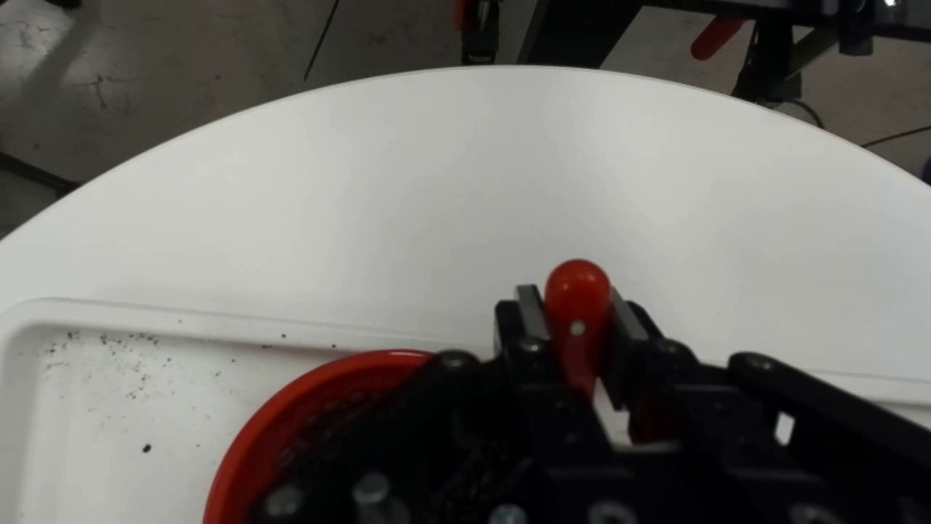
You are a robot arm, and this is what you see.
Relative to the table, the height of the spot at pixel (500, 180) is 0 inches.
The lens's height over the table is 12 inches.
